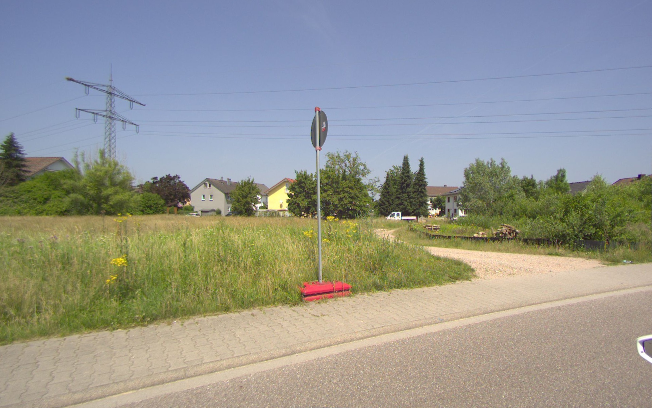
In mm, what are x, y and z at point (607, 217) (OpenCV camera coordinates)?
(9814, 356, 11757)

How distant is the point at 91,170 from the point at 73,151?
5.08 m

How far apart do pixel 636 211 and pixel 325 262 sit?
16.2 metres

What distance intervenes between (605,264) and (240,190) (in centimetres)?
5985

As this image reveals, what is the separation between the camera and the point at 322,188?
6174cm

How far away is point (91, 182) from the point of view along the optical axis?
47.0 m

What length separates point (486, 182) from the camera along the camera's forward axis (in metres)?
41.2

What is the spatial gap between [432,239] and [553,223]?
5.54m

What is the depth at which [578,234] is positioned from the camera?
38.2 ft

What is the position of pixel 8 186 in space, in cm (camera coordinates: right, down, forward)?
(-4338, -259, 4529)

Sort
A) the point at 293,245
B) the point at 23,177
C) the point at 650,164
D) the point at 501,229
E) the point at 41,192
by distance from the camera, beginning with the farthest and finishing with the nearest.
the point at 23,177
the point at 41,192
the point at 501,229
the point at 650,164
the point at 293,245

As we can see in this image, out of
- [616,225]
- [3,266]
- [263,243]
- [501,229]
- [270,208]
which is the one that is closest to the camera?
[3,266]

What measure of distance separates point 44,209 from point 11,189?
4510mm

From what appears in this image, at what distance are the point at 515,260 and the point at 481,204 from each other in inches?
1433

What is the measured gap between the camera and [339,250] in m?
7.55

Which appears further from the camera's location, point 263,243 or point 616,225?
point 616,225

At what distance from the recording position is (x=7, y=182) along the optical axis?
160 ft

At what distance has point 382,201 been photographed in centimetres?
6964

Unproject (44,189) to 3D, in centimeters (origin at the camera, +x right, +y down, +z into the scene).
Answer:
(-4132, -234, 4872)

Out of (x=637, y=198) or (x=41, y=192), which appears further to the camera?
(x=41, y=192)

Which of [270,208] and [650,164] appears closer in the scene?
[650,164]

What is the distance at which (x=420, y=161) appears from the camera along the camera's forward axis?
70242 mm

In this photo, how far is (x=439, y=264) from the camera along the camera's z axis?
7.45 m
